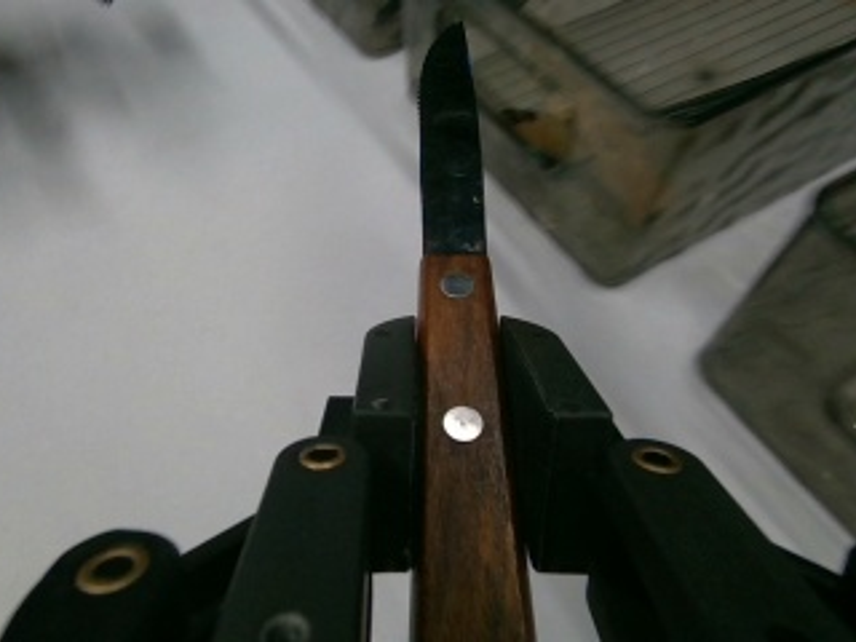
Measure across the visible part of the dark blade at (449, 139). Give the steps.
Actual size: about 1.3 cm
Edge pixels: (422, 141), (478, 138)
Size in pixels = sqrt((478 - 422)^2 + (141 - 138)^2) = 56 px
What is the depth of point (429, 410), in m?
0.082
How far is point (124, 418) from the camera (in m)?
0.199
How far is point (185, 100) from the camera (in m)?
0.300
